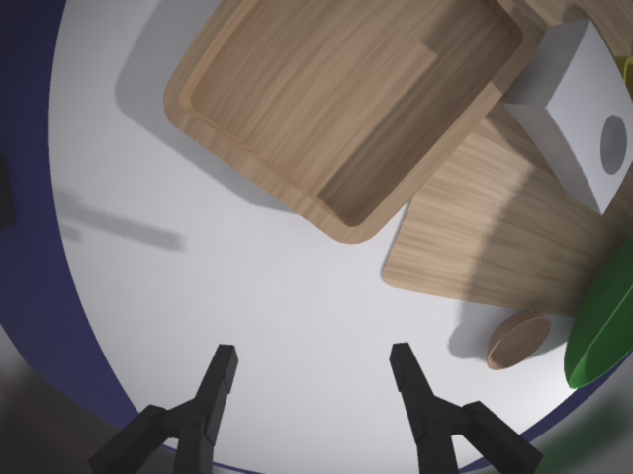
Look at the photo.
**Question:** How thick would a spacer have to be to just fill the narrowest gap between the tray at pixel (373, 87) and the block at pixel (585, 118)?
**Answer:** Around 9 mm

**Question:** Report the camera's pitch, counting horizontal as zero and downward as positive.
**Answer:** Around 62°

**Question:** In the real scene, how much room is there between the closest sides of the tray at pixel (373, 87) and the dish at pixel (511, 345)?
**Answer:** Around 134 mm

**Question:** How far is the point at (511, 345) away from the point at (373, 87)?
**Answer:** Around 228 mm

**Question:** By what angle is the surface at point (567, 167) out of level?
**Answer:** Around 90°

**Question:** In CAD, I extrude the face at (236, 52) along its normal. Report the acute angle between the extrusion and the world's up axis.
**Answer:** Around 0°

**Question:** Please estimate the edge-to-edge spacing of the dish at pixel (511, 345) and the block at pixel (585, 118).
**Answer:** Around 87 mm

